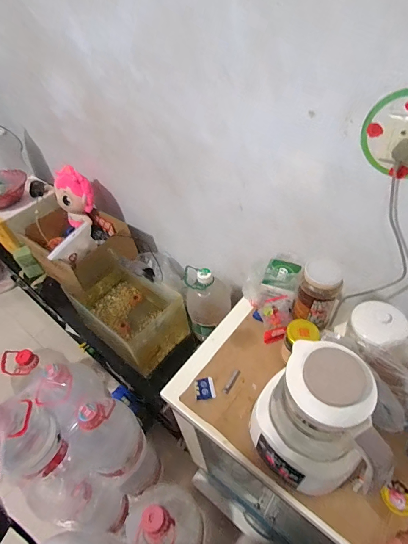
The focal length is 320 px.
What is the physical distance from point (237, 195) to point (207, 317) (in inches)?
16.59

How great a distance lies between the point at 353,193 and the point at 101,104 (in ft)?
3.022

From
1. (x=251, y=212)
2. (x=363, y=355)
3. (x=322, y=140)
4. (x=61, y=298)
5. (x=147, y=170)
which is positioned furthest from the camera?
(x=61, y=298)

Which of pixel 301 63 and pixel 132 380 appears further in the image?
pixel 132 380

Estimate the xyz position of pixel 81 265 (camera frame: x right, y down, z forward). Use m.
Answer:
(-0.473, -0.026, 1.231)

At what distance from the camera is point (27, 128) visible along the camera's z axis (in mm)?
1525

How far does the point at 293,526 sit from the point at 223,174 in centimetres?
111.8

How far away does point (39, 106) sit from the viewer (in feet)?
4.689

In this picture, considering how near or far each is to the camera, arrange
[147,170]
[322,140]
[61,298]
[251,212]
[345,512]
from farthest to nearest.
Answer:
[61,298] → [147,170] → [251,212] → [322,140] → [345,512]

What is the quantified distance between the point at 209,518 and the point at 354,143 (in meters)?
1.275

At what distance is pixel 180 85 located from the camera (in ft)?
2.778

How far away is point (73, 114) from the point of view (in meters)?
1.274

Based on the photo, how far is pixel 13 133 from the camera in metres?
1.483

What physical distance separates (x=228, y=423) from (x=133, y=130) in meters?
0.988

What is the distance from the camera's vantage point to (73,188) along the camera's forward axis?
129.8 cm

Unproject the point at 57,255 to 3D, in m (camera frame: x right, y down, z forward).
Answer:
(-0.549, -0.061, 1.201)

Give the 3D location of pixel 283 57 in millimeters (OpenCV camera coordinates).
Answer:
(162, -435, 650)

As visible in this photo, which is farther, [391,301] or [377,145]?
[391,301]

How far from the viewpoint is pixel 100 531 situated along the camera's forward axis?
33.31 inches

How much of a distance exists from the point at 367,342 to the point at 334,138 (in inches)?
16.46

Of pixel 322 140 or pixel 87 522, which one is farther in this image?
pixel 87 522

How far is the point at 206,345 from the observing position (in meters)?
0.706

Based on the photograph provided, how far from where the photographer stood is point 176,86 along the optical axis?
2.824 feet
